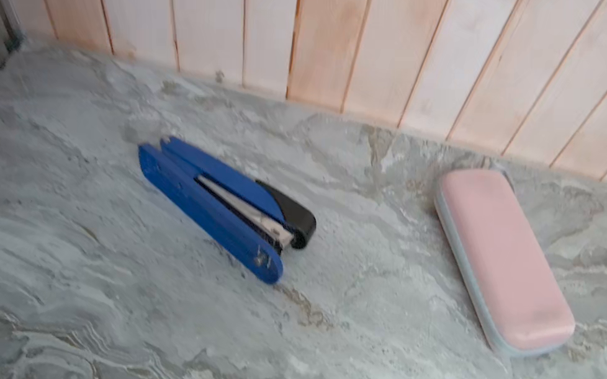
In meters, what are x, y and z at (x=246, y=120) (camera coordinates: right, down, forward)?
(-0.054, -0.061, 0.442)

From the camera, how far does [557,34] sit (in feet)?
1.29

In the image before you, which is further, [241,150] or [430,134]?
[430,134]

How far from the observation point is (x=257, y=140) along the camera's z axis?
0.43 meters

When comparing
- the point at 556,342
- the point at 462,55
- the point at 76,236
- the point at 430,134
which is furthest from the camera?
the point at 430,134

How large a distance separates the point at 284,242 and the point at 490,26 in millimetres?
275

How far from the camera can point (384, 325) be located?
324mm

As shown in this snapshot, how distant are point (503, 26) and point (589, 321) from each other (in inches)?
10.88

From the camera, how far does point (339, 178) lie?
0.41 meters

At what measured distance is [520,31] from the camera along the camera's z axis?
397mm

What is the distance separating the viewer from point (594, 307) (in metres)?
0.36

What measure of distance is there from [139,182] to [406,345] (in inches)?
10.08

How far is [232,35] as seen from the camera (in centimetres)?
44.6

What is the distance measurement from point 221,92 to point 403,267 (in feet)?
0.82

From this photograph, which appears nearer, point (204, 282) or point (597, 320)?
point (204, 282)

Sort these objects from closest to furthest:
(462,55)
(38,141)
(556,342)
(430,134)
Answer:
1. (556,342)
2. (38,141)
3. (462,55)
4. (430,134)

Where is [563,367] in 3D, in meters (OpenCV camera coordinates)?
(0.226, 0.144, 0.319)

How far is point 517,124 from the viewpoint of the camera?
1.518 feet

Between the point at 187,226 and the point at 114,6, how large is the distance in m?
0.22

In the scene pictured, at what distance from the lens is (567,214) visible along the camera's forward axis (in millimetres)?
433

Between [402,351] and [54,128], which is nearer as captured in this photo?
[402,351]

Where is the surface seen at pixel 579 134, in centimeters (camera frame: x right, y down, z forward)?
(32.3, -6.1, 46.0)

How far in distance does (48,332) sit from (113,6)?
0.945ft
